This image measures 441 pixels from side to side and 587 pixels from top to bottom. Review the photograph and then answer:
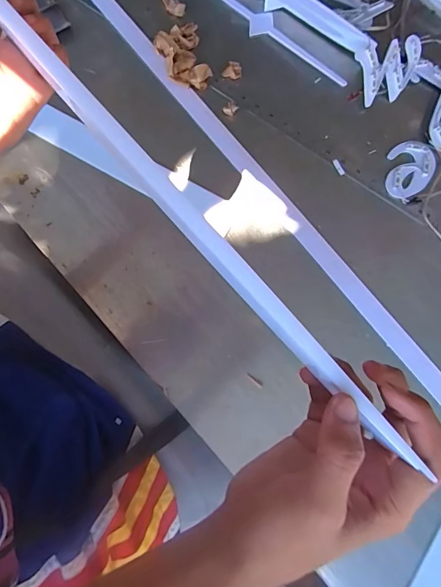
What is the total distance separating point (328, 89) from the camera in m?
0.59

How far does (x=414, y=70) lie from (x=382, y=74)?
0.183 feet

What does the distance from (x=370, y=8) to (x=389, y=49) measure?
0.09 m

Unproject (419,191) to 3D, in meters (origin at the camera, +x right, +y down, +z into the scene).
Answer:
(0.281, -0.153, 0.577)

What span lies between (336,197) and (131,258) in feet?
1.02

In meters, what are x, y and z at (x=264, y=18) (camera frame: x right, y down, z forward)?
(0.072, -0.450, 0.581)

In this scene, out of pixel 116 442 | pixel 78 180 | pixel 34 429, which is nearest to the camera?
pixel 34 429

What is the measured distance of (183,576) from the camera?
259mm

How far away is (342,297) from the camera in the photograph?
0.54 m

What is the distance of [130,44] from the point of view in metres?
0.55

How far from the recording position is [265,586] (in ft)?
0.80

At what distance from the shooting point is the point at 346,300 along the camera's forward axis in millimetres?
538

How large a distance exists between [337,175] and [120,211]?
0.32 meters

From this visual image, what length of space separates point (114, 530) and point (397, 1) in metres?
0.85

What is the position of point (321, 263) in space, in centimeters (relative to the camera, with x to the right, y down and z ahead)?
(13.3, -4.7, 54.6)

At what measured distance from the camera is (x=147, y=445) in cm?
49.3

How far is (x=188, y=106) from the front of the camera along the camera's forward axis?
1.810ft

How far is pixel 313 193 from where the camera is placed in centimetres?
56.9

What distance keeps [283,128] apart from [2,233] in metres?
0.44

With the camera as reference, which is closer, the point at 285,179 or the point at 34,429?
the point at 34,429

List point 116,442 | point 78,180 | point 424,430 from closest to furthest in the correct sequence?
point 424,430
point 116,442
point 78,180

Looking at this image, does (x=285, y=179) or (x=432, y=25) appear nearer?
(x=285, y=179)
